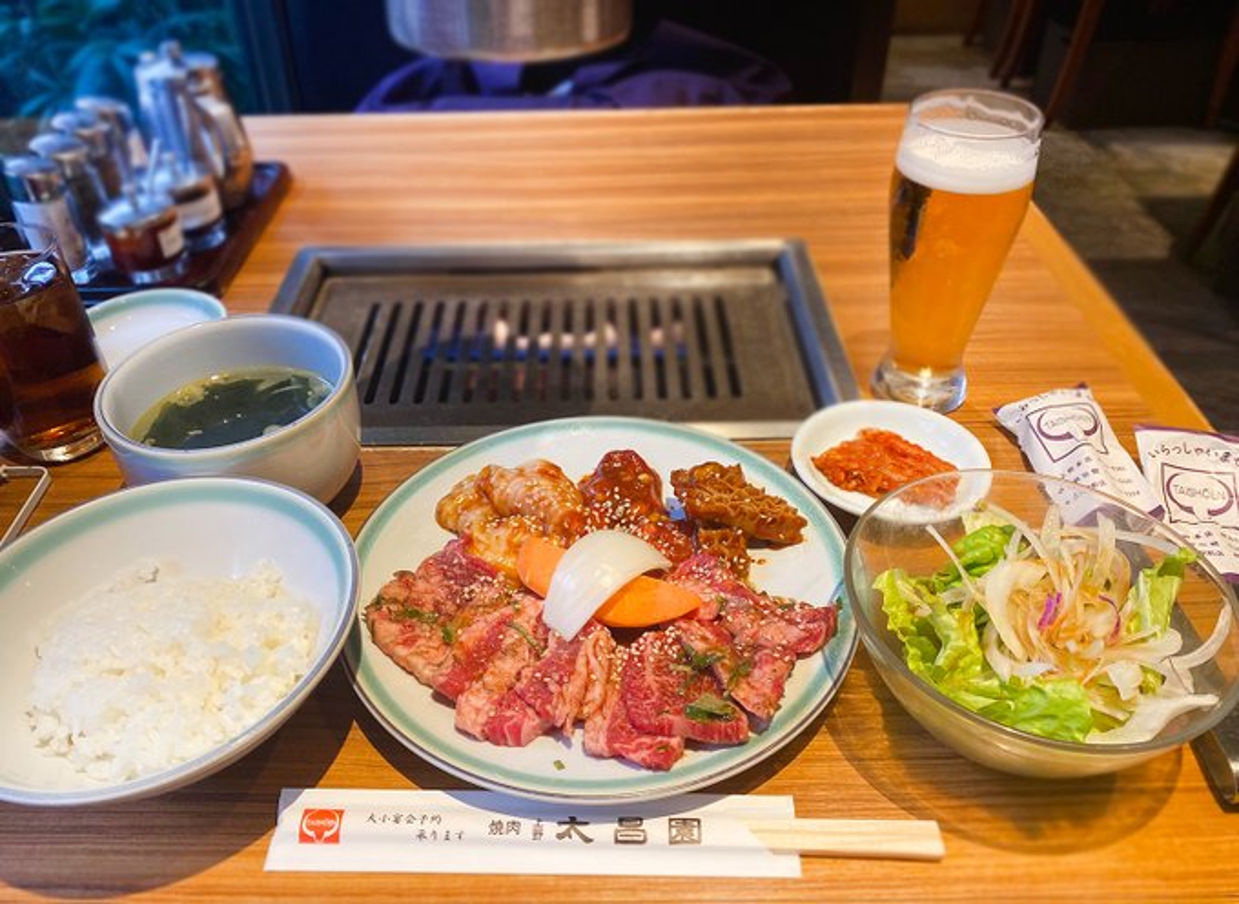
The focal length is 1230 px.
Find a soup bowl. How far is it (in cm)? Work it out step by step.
Location: (225, 352)
Edge pixels: (95, 396), (359, 410)
Size in the image = sqrt((359 - 95)**2 + (410 - 396)**2) = 264 px
Actual size ~ 11.8 cm
Depth = focal length * actual size / size in the image = 1230 * 11.8 / 264 = 55.0 cm
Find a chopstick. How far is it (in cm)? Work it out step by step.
Location: (851, 837)
Edge pixels: (746, 826), (941, 842)
Size in the image = sqrt((941 - 746)**2 + (842 - 826)**2) = 196 px
Actual size ~ 6.9 cm
Depth = focal length * actual size / size in the image = 1230 * 6.9 / 196 = 43.3 cm
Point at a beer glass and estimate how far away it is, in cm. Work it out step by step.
Location: (950, 232)
Edge pixels: (913, 403), (983, 90)
Size in the image = sqrt((983 - 913)**2 + (403 - 90)**2) = 321 px
Actual size ~ 15.3 cm
Depth = focal length * actual size / size in the image = 1230 * 15.3 / 321 = 58.6 cm
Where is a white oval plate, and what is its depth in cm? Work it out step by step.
Location: (556, 753)
Edge pixels: (348, 640), (840, 593)
Size in the image = sqrt((840 - 348)**2 + (640 - 593)**2) = 494 px
Actual size ~ 19.2 cm
Depth = focal length * actual size / size in the image = 1230 * 19.2 / 494 = 47.8 cm
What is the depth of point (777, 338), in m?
0.719
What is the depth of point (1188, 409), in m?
0.624
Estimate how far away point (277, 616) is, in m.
0.478
